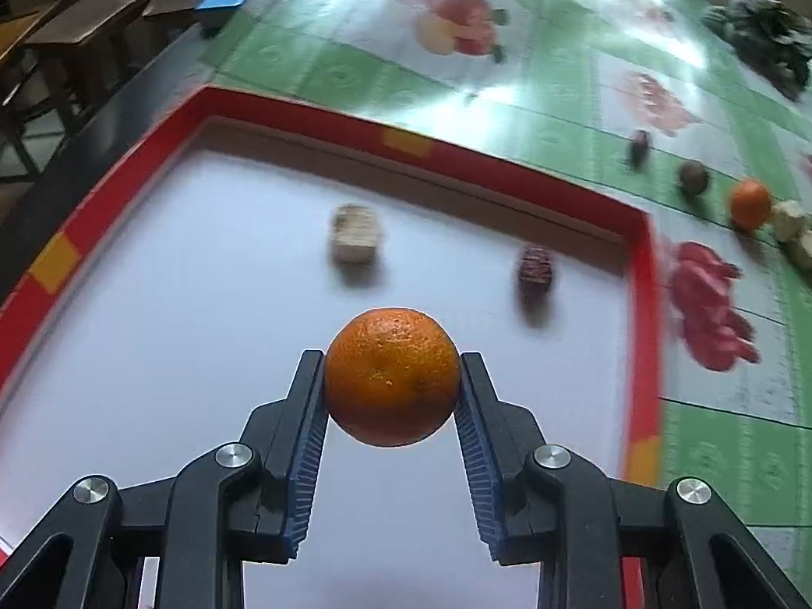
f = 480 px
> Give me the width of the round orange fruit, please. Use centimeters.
3.1
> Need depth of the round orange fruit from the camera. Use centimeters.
10.1
